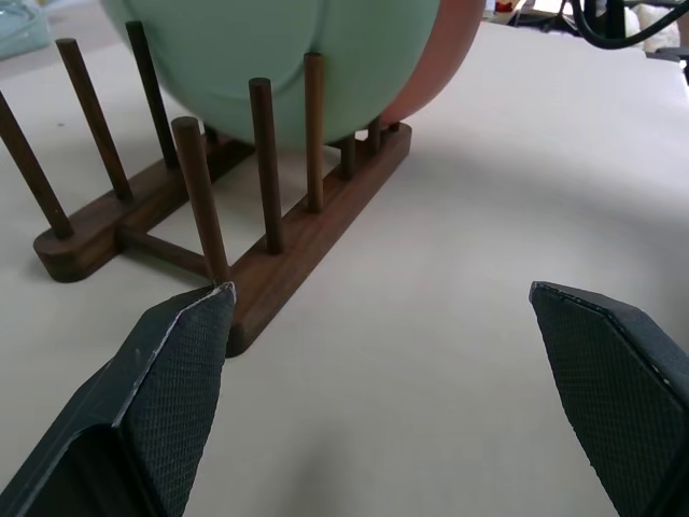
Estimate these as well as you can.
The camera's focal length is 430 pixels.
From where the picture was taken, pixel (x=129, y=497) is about 60 mm away.
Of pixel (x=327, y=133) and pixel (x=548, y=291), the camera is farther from pixel (x=327, y=133).
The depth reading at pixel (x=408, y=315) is 196 mm.
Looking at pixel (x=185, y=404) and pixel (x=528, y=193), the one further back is pixel (x=528, y=193).
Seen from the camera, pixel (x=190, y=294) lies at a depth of 89 mm.
